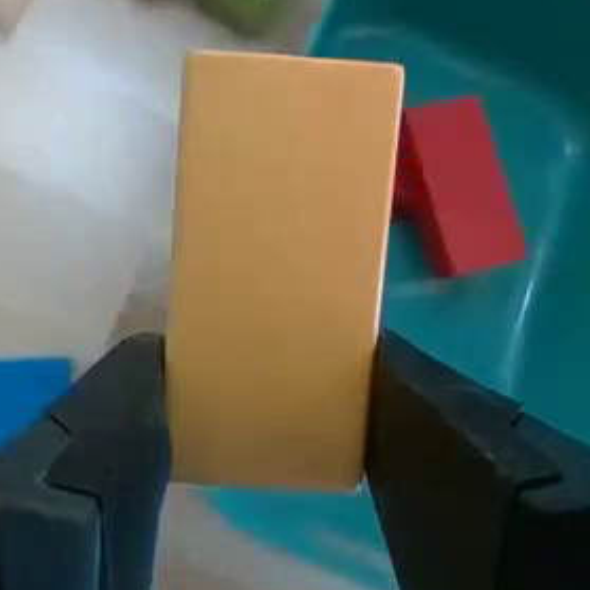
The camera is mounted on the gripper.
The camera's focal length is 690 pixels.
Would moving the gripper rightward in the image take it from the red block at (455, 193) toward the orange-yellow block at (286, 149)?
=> No.
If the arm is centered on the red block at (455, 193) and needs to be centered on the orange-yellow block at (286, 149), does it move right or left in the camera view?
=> Left.
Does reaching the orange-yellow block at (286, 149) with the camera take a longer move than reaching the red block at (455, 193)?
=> No.
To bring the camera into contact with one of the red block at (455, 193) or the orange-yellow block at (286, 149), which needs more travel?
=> The red block.
